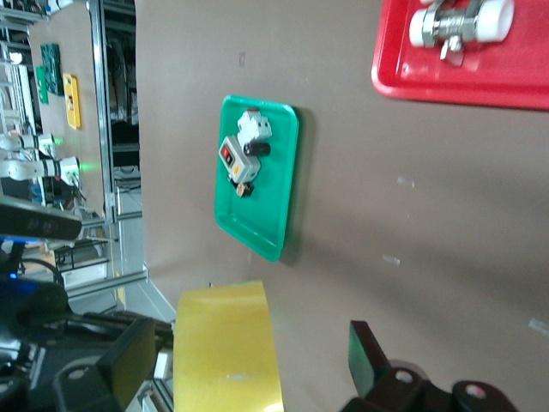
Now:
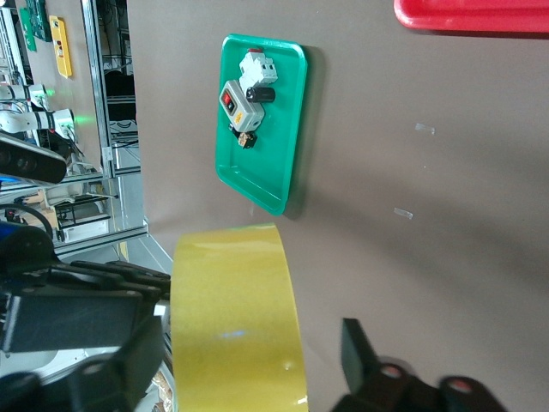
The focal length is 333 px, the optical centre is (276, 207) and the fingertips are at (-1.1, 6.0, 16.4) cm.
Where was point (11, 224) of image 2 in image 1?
[33, 280]
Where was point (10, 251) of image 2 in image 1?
[33, 305]
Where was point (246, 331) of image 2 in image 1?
[235, 378]
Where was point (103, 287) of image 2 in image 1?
[112, 338]
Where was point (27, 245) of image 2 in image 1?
[47, 299]
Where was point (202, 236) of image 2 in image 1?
[200, 293]
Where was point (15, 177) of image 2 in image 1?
[39, 239]
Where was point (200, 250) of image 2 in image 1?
[199, 306]
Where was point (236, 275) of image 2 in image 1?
[228, 328]
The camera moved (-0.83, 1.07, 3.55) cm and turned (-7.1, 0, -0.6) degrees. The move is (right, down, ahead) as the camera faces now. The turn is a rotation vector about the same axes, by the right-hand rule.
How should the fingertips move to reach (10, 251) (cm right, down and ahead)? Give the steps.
In image 1: (33, 305)
Lens distortion: small
Corrected for the turn = (33, 305) rotated by (7.1, 0, 0.6) degrees = (39, 259)
Disparity in x = 39 - 10 = 29 px
Pixels from centre = 39 - 276 = -237 px
Depth = (focal length * move right - pixels from centre * move ahead) / disparity = (333 * (-0.83) - (-237) * 3.55) / 29 = (-276.39 - (-841.35)) / 29 = 564.96 / 29 = 19.5 cm
Right of the camera ≈ -15.8 cm
Down from the camera ≈ 2.6 cm
From the fingertips = (right, down, depth) - fingertips = (-15.8, 2.6, 19.5) - (-1.1, 6.0, 16.4) = (-14.7, -3.4, 3.1) cm
Is that point where the fingertips would close? no
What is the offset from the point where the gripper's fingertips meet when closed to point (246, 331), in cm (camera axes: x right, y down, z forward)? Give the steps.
In image 1: (235, 378)
Lens distortion: small
Corrected for the turn = (235, 378) rotated by (7.1, 0, 0.6) degrees = (236, 328)
Disparity in x = 236 - 246 = -10 px
Pixels from centre = 236 - 276 = -40 px
Depth = (focal length * move right - pixels from centre * move ahead) / disparity = (333 * (-0.83) - (-40) * 3.55) / (-10) = (-276.39 - (-142)) / (-10) = -134.39 / (-10) = 13.4 cm
Right of the camera = (x - centre x) * depth / focal length = (246 - 276) * 13.4 / 333 = -1.2 cm
Down from the camera = (y - centre y) * depth / focal length = (331 - 207) * 13.4 / 333 = 5.0 cm
From the fingertips = (right, down, depth) - fingertips = (-1.2, 5.0, 13.4) - (-1.1, 6.0, 16.4) = (-0.1, -1.0, -3.0) cm
Is that point where the fingertips would close? maybe
